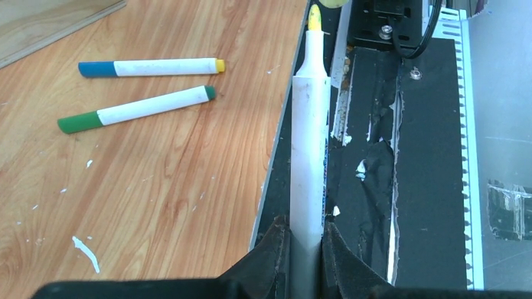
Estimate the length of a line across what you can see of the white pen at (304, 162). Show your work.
Actual span ≈ 1.1 cm
Endpoints: (291, 162), (325, 162)
Span in the image = 325 − 291 = 34 px
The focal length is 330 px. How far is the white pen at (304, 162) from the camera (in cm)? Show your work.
Distance from the camera = focal length × actual span / span in the image = 330 × 1.1 / 34 = 10.7 cm
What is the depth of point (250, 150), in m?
0.26
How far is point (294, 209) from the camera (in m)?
0.11
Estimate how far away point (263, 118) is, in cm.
27.6
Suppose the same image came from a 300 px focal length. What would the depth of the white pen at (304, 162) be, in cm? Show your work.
Distance from the camera = focal length × actual span / span in the image = 300 × 1.1 / 34 = 9.7 cm
